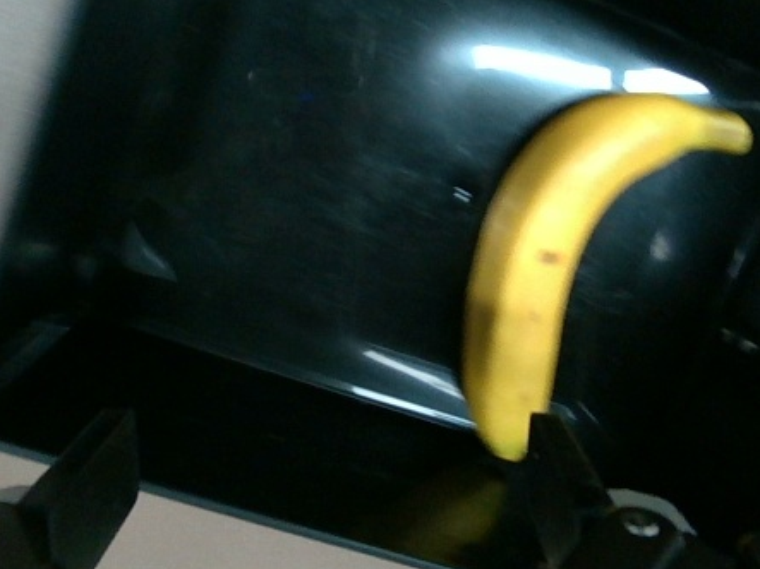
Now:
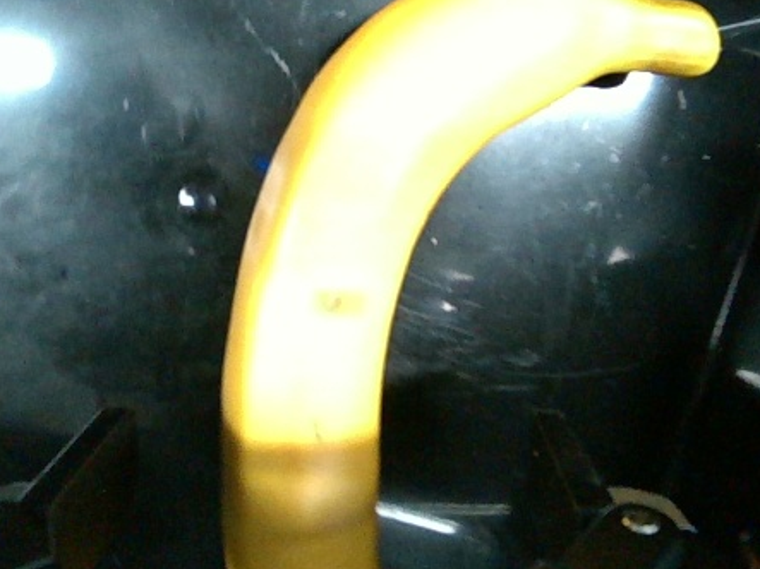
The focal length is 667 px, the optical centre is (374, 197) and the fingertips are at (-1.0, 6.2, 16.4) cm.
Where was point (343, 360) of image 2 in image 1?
[549, 285]
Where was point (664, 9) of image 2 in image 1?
[721, 118]
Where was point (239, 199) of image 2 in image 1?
[481, 197]
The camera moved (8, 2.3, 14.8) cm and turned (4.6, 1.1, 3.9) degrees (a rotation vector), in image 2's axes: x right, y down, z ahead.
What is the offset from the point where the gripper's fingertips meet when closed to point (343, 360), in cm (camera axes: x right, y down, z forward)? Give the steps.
Match in image 1: (549, 285)
Lens distortion: small
With the camera's turn undone = (549, 285) rotated by (-4.6, -1.1, -3.9) degrees = (545, 328)
Disparity in x = 545 - 343 = 202 px
Pixels from centre = 545 - 374 = 171 px
Depth = (focal length * move right - pixels from centre * move ahead) / disparity = (667 * 8 - 171 * 14.8) / 202 = (5336 - 2530.8) / 202 = 2805.2 / 202 = 13.9 cm
Right of the camera = (x - centre x) * depth / focal length = (343 - 374) * 13.9 / 667 = -0.6 cm
Down from the camera = (y - centre y) * depth / focal length = (360 - 197) * 13.9 / 667 = 3.4 cm
From the fingertips = (right, down, depth) - fingertips = (-0.6, 3.4, 13.9) - (-1.0, 6.2, 16.4) = (0.4, -2.8, -2.5) cm
Between the fingers? no
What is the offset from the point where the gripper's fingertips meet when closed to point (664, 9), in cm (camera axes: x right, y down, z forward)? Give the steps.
Match in image 1: (721, 118)
Lens distortion: small
With the camera's turn undone = (721, 118) rotated by (-4.6, -1.1, -3.9) degrees = (698, 150)
Disparity in y = 150 - 9 = 141 px
Pixels from centre = 150 - 197 = -47 px
Depth = (focal length * move down - pixels from centre * move ahead) / disparity = (667 * 2.3 - (-47) * 14.8) / 141 = (1534.1 - (-695.6)) / 141 = 2229.7 / 141 = 15.8 cm
Right of the camera = (x - centre x) * depth / focal length = (664 - 374) * 15.8 / 667 = 6.9 cm
Down from the camera = (y - centre y) * depth / focal length = (9 - 197) * 15.8 / 667 = -4.5 cm
From the fingertips = (right, down, depth) - fingertips = (6.9, -4.5, 15.8) - (-1.0, 6.2, 16.4) = (7.9, -10.7, -0.6) cm
Between the fingers? no
